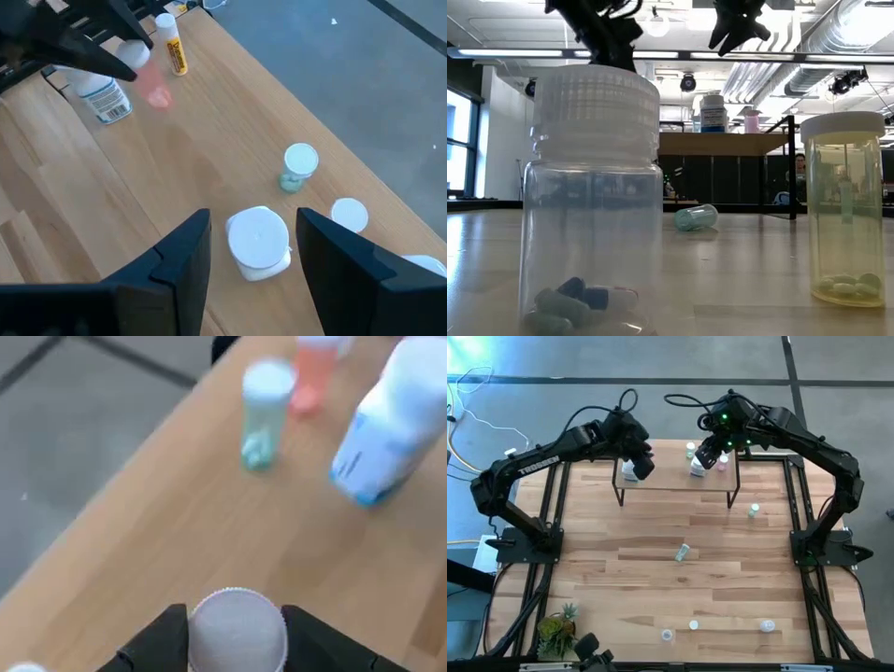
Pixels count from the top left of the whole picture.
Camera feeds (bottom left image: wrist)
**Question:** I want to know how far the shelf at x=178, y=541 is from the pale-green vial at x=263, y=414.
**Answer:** 3.4 inches

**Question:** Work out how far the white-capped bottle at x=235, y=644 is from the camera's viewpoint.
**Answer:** 3.8 inches

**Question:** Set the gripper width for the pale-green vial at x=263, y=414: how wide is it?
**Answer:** 0.9 inches

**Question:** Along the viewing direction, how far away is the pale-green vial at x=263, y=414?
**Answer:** 8.4 inches

